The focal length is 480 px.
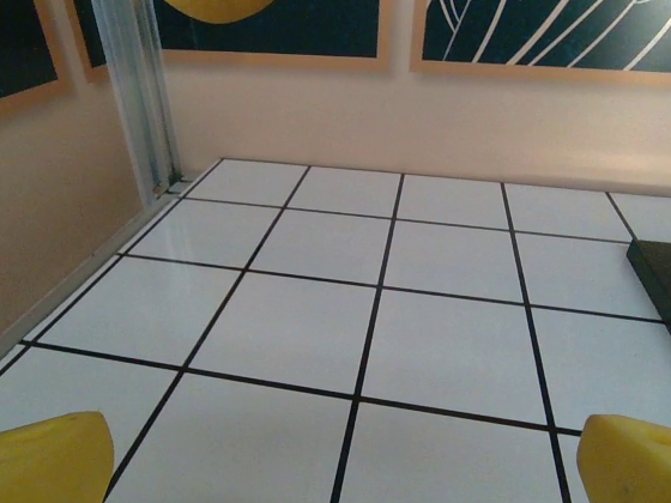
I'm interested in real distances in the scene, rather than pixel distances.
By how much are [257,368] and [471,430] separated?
0.120 meters

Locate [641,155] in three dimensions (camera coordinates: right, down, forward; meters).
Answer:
(0.287, -0.090, 0.441)

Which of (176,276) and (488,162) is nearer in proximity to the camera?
(176,276)

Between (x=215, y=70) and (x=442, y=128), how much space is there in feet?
0.768

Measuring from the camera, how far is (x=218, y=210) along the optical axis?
42.7 centimetres

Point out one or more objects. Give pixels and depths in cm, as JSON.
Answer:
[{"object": "metal corner post", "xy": [137, 83], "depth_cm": 47.3}]

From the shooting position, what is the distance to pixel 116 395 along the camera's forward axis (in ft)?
0.822

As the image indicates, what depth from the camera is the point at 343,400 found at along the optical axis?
24.8 cm

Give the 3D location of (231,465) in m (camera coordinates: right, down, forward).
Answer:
(-0.048, 0.099, 0.216)

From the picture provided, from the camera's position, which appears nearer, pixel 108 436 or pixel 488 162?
pixel 108 436

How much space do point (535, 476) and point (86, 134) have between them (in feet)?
1.443

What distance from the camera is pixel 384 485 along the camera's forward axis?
208mm

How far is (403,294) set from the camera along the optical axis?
12.82 inches

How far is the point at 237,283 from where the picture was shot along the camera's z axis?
337mm

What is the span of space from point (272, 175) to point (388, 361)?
0.909 feet

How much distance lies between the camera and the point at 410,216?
420mm

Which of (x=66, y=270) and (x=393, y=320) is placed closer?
(x=393, y=320)

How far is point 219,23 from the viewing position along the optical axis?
0.454 meters
